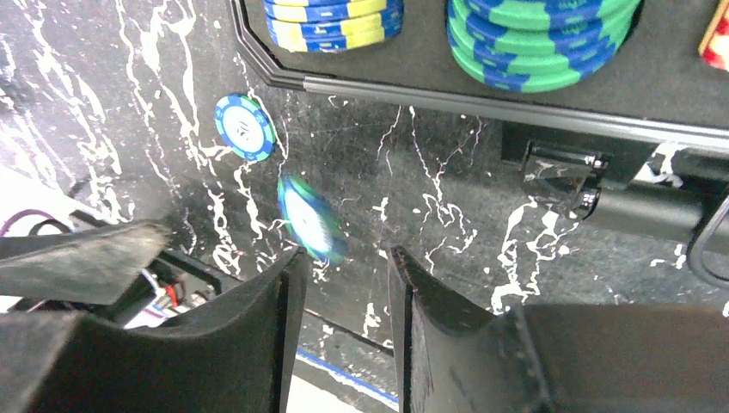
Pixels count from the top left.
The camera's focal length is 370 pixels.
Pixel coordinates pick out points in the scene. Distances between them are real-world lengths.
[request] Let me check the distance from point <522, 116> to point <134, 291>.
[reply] 38.1 centimetres
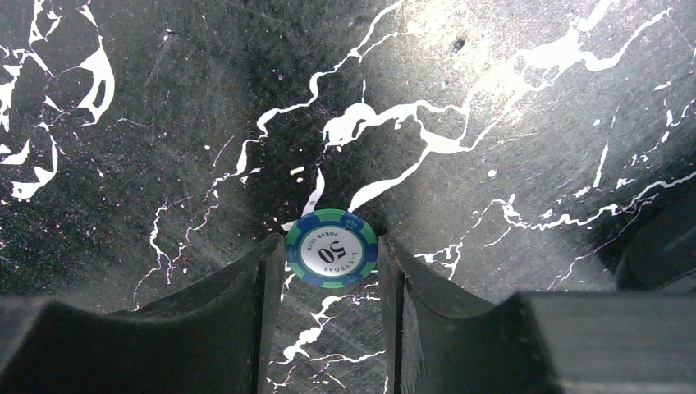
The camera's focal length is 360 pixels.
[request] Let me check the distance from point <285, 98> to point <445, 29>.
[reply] 5.7 centimetres
